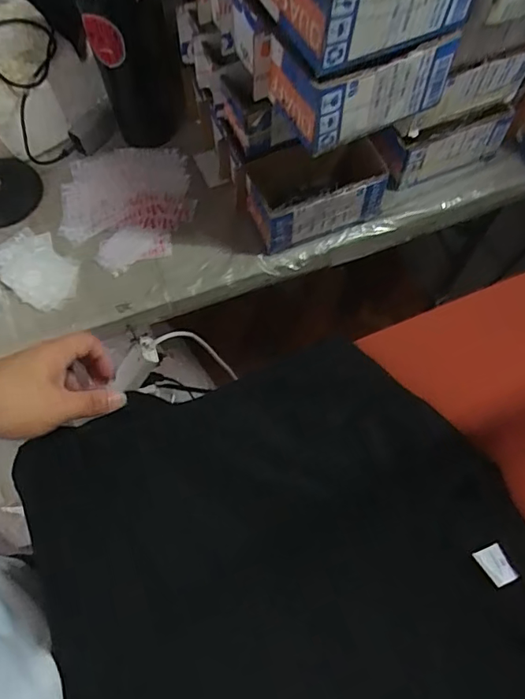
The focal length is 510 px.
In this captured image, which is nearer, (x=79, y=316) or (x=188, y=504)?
(x=188, y=504)

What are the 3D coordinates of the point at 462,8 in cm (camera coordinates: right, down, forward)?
(17.0, -29.1, 43.1)

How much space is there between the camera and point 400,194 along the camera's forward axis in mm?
674

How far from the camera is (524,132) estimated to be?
673mm

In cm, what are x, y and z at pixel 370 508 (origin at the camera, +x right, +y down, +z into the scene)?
(8.4, 12.2, 39.0)

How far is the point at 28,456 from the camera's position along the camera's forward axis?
0.416 metres

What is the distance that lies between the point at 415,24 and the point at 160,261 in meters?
0.377

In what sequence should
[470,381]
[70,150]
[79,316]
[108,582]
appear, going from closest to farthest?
[108,582] < [470,381] < [79,316] < [70,150]

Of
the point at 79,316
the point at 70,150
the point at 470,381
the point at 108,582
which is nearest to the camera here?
the point at 108,582

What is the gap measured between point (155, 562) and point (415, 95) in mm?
476

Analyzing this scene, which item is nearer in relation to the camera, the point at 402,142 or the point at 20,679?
the point at 20,679

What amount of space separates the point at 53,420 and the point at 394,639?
296 millimetres

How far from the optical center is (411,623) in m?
0.360

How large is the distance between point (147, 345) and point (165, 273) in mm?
113

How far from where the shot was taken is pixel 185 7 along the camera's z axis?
1.937 feet

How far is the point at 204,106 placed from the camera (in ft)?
2.254

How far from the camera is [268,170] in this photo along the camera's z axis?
61.9 cm

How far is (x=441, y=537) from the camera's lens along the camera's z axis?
37.5 centimetres

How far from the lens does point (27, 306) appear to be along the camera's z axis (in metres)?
0.618

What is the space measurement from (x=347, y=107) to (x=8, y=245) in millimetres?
465

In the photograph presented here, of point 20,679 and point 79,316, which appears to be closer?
point 20,679

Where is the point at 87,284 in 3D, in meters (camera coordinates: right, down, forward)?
(-0.218, -0.081, 0.630)

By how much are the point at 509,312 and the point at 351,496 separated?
22.2 centimetres
